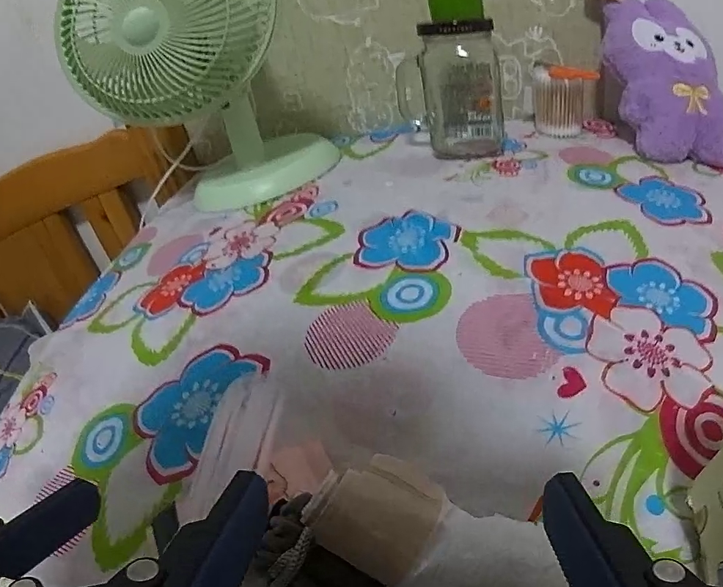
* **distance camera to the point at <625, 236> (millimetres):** 274
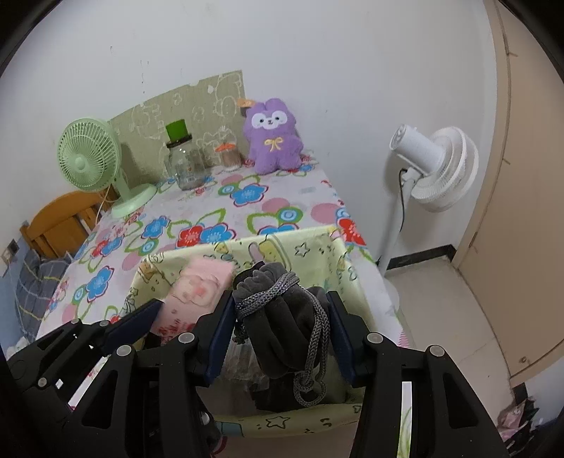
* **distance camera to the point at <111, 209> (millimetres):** 572
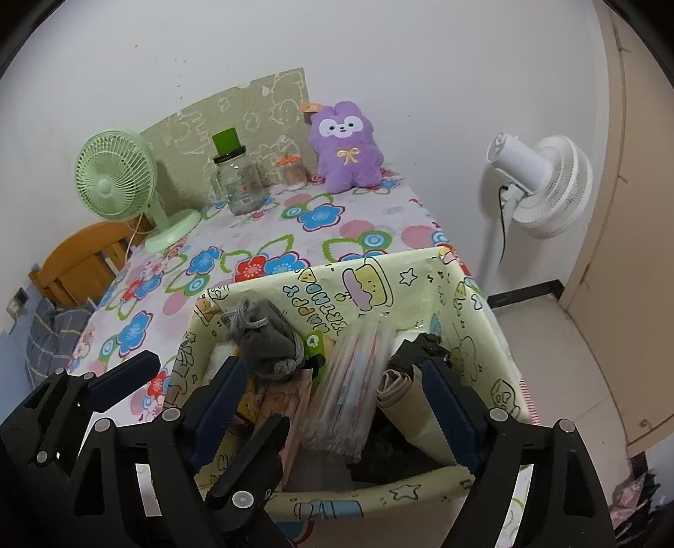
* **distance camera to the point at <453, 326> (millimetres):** 159
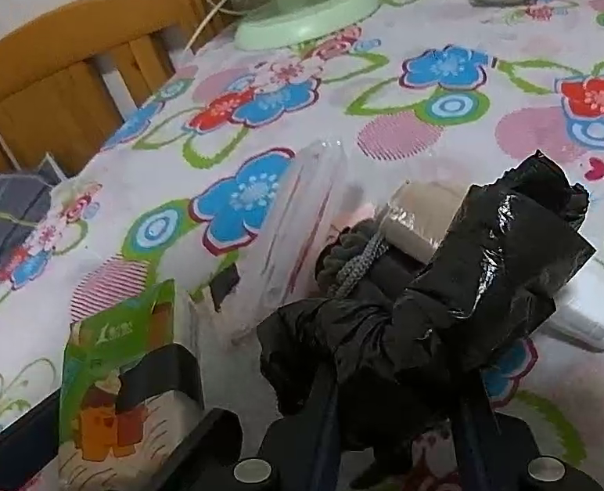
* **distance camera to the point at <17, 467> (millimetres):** 128
